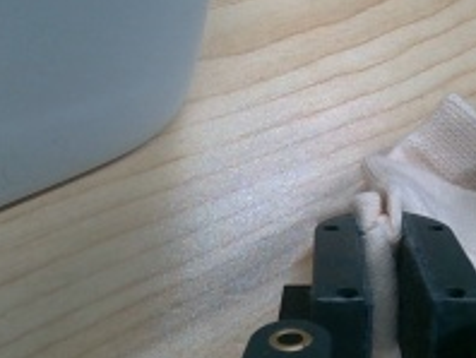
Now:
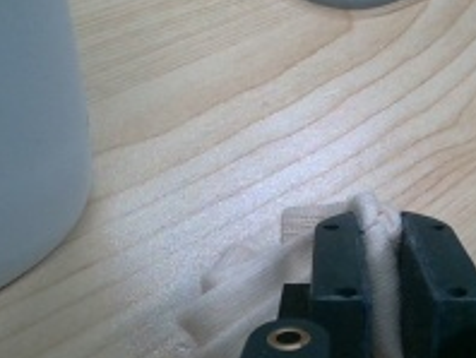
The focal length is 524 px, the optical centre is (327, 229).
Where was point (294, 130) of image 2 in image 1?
[364, 67]
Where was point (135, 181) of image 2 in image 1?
[221, 91]
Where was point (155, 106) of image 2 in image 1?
[238, 28]
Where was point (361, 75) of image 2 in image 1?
[425, 28]
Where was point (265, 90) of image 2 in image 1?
[338, 28]
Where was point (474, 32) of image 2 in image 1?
out of view
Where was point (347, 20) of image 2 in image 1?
out of view
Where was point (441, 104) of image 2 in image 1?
out of view
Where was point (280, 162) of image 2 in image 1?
[351, 93]
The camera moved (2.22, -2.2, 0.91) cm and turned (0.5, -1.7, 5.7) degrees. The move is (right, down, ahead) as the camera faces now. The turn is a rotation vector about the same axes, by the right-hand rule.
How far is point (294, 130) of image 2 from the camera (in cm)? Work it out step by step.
Match in image 1: (364, 67)
Lens distortion: small
Without the rotation = (364, 67) rotated by (-0.5, 1.7, -5.7) degrees = (363, 68)
Shift in x = 363 - 294 = 69 px
Pixels from centre = 363 - 327 = 36 px
Depth = (focal length * move right - pixels from centre * move ahead) / shift = (524 * 2.22 - 36 * 0.91) / 69 = (1163.28 - 32.76) / 69 = 1130.52 / 69 = 16.4 cm
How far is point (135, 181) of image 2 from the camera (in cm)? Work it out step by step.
Match in image 1: (221, 91)
Lens distortion: small
Without the rotation = (221, 91) rotated by (-0.5, 1.7, -5.7) degrees = (224, 107)
Shift in x = 224 - 135 = 89 px
Pixels from centre = 224 - 327 = -103 px
Depth = (focal length * move right - pixels from centre * move ahead) / shift = (524 * 2.22 - (-103) * 0.91) / 89 = (1163.28 - (-93.73)) / 89 = 1257.01 / 89 = 14.1 cm
